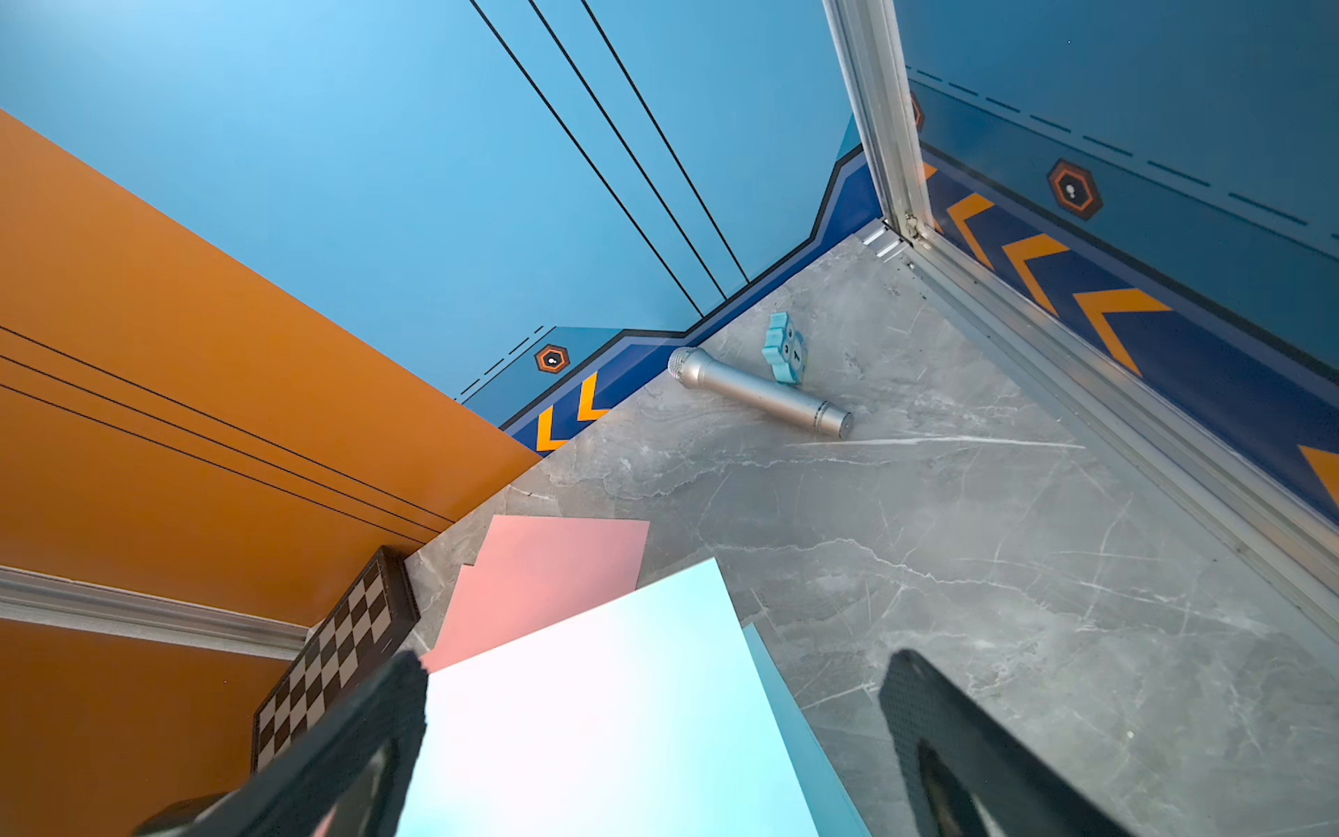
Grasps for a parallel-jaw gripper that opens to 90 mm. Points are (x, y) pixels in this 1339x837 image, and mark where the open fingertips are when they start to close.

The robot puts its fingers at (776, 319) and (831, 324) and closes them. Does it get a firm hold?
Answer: No

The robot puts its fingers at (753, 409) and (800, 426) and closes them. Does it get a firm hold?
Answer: No

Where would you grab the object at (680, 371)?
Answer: [[755, 363], [808, 373]]

